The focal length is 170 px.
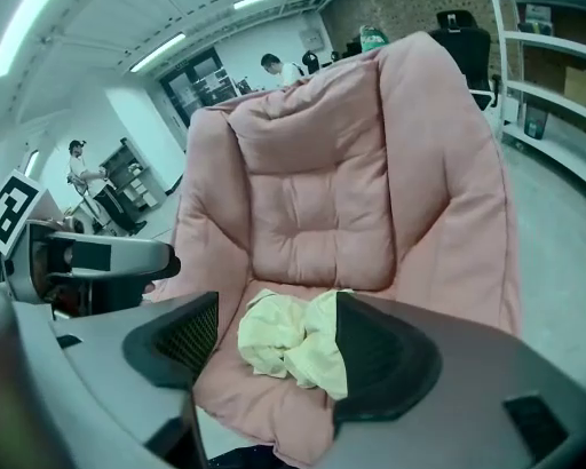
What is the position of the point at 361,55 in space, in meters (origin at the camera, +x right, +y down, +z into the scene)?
(0.155, -0.367, 0.239)

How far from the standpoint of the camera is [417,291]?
0.230 meters

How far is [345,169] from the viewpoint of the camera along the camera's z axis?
1.126 ft

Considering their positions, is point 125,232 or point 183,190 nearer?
point 183,190

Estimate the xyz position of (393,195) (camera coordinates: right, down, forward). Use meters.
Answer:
(0.189, -0.069, 0.297)

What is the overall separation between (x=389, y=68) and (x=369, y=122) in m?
0.117

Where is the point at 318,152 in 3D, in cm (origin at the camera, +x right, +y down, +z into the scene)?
(5.7, -17.3, 34.2)

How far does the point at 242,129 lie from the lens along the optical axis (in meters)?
0.357

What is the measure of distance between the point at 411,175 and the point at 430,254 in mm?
128

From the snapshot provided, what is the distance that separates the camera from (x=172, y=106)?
3103mm

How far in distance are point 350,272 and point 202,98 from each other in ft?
16.534

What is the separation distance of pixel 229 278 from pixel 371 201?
0.359m

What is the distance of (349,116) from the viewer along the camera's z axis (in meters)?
0.282

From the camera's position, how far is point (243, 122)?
1.142 feet

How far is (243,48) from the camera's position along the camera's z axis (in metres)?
2.600

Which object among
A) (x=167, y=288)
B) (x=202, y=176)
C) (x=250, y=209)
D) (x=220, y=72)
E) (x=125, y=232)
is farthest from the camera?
(x=220, y=72)

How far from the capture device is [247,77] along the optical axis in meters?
3.086

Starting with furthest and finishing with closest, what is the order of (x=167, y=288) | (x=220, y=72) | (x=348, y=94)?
1. (x=220, y=72)
2. (x=167, y=288)
3. (x=348, y=94)

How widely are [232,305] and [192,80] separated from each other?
17.004 feet

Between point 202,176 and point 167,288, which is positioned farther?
point 202,176

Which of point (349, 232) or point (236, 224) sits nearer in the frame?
point (349, 232)

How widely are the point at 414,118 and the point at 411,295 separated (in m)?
0.277

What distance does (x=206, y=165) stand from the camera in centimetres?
37.8
